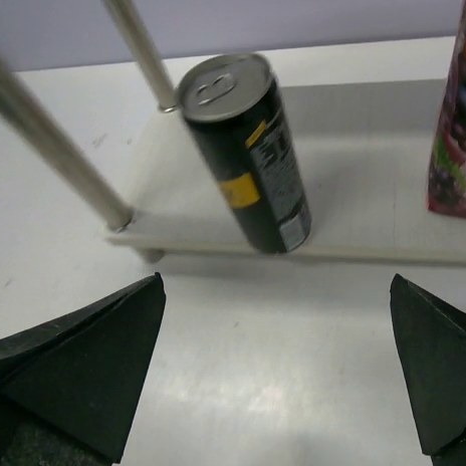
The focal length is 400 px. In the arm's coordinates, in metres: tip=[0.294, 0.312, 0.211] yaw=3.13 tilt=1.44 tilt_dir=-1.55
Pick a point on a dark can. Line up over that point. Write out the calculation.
Dark can: at (231, 104)
Where the gripper would land: (335, 394)
Gap right in the image ≈ -0.025 m
Gap up in the image ≈ 0.104 m
Image right, in the arm's axes = (cos(yaw), sin(yaw)) = (cos(3.13), sin(3.13)) = (-1.000, 0.012)
Image up, in the arm's axes = (-sin(yaw), cos(yaw)) = (-0.012, -1.000)
Move = gap right · image right + gap up · image up = -0.025 · (-1.000, 0.012) + 0.104 · (-0.012, -1.000) = (0.024, -0.104) m
Goal = tip + move = (0.294, 0.312) + (0.024, -0.104) = (0.318, 0.208) m
Length of the move = √(0.024² + (-0.104)²) = 0.107 m
Lined up to begin with (within 0.02 m)? 0.107 ≥ 0.02, so no
